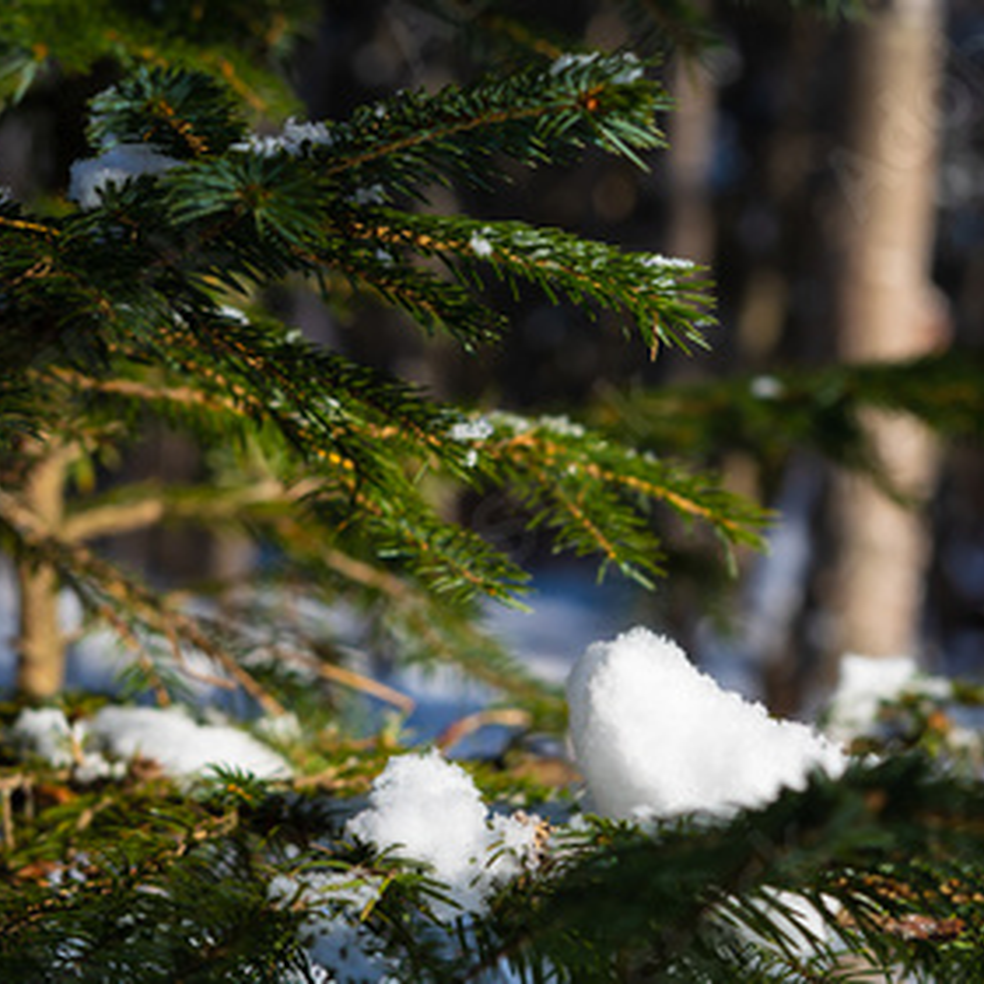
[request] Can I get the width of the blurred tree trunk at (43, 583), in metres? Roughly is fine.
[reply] Somewhere near 0.02m.
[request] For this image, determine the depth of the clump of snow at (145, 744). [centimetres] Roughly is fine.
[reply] It's 66cm away.
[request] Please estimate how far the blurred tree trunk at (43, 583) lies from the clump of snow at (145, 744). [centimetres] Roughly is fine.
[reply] Best guess: 24cm.
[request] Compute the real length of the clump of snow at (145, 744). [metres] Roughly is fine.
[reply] It measures roughly 0.12m.
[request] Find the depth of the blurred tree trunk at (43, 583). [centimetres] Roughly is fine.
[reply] That's 86cm.
